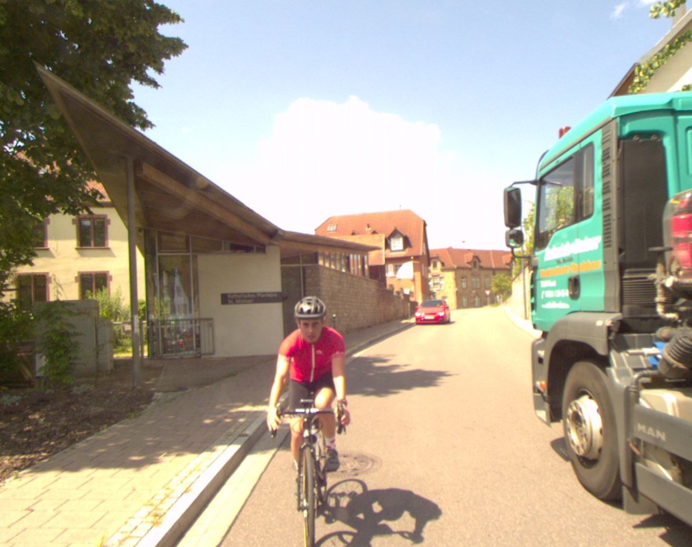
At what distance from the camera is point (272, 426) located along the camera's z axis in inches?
119

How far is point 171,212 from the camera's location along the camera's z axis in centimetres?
1203

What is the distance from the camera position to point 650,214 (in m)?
2.97

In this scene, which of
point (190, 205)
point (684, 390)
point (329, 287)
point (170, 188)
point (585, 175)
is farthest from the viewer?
point (329, 287)

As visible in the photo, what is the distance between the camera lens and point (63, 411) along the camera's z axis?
24.6 ft

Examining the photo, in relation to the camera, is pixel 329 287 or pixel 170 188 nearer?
pixel 170 188

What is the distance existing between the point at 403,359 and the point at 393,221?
45465mm

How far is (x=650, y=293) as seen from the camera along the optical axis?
2994mm

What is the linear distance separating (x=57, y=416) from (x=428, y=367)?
25.3 feet

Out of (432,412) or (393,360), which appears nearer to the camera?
(432,412)

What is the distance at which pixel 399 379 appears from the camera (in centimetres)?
1050

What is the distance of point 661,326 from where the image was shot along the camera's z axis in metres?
2.94

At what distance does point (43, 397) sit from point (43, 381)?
85 cm

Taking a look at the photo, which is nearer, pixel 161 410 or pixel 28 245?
pixel 161 410

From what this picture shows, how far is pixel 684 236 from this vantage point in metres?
2.90

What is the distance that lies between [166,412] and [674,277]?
6.55 metres

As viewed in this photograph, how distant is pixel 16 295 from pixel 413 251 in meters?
44.0

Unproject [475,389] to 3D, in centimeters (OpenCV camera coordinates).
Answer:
(239, 213, 914)

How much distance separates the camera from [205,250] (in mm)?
16612

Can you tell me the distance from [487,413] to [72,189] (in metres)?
9.58

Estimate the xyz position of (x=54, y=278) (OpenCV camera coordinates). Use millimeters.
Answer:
(-16198, 379, 28837)

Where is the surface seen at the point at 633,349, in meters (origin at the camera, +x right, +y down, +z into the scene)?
(1.79, 0.48, 3.11)

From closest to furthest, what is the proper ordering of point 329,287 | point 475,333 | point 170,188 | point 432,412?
point 432,412
point 170,188
point 329,287
point 475,333
